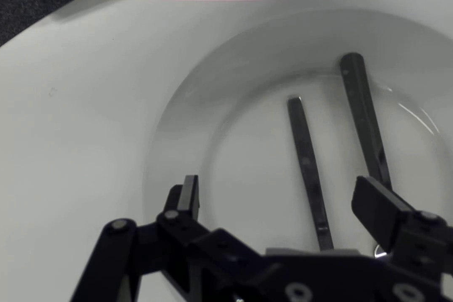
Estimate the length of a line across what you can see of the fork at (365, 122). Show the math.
Actual size ≈ 1.5 cm
Opposite edges: (354, 125), (376, 120)
Apparent size = √((376 − 354)² + (125 − 120)²) = 23 px
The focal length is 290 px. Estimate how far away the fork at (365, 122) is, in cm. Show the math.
Distance from the camera = focal length × actual size / apparent size = 290 × 1.5 / 23 = 18.9 cm
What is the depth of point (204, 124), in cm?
21.4
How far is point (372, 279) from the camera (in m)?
0.076
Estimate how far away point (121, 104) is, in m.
0.236
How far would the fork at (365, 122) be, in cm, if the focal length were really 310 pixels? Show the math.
Distance from the camera = focal length × actual size / apparent size = 310 × 1.5 / 23 = 20.2 cm
